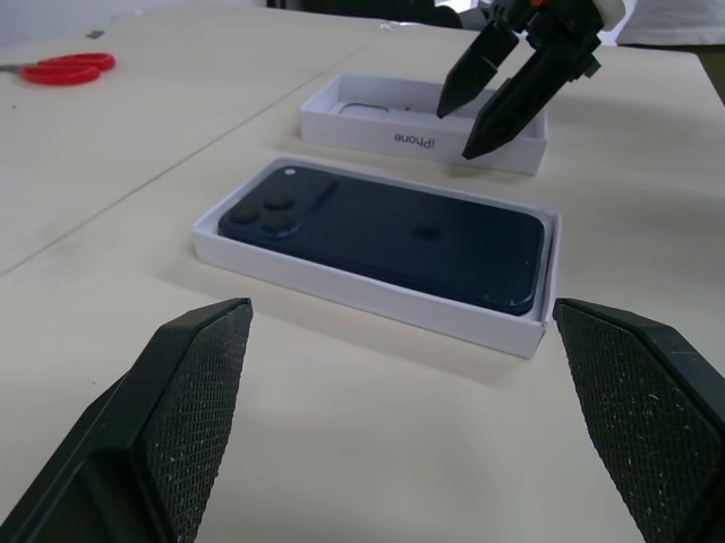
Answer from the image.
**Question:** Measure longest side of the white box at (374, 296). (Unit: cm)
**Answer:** 17.8

